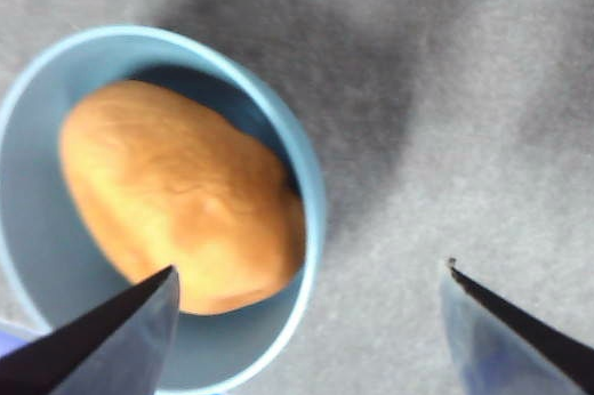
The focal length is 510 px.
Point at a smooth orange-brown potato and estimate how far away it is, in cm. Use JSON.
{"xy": [171, 186], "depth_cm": 15.8}
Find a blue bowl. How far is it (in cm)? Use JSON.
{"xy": [59, 274], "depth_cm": 19.5}
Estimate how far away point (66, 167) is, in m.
0.174
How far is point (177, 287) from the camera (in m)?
0.125
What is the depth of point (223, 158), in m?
0.165
